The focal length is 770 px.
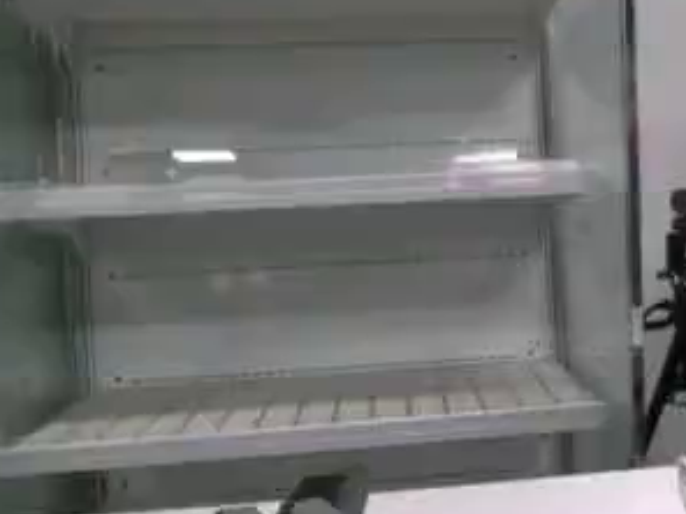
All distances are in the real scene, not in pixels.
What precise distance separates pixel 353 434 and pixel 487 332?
464 millimetres

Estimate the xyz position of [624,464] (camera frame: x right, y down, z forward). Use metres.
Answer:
(0.410, 0.304, 1.056)

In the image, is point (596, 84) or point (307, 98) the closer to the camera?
point (596, 84)

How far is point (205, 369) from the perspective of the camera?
151.2 cm

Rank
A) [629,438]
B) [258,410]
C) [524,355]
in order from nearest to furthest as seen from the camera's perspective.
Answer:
[629,438] → [258,410] → [524,355]

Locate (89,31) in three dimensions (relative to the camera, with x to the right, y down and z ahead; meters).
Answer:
(-0.454, -0.412, 1.528)

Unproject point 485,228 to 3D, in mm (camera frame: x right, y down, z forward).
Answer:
(281, -56, 1483)

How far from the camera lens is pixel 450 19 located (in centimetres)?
150.6

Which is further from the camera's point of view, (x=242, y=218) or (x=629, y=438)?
(x=242, y=218)

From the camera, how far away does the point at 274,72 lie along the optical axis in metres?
1.531

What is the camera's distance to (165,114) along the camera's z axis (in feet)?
5.038

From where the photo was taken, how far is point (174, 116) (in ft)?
5.039

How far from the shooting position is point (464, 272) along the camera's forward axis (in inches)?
58.47

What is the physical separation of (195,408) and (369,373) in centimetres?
31.0

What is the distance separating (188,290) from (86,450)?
0.422 metres

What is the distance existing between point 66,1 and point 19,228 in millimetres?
376

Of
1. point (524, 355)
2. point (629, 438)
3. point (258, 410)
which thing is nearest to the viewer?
point (629, 438)

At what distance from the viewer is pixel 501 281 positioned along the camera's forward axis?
1482 mm

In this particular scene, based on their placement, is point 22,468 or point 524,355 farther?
point 524,355

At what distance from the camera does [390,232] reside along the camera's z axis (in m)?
1.491

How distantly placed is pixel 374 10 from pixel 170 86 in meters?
0.411

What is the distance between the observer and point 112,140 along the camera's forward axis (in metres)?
1.539

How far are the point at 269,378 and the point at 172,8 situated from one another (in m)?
0.668
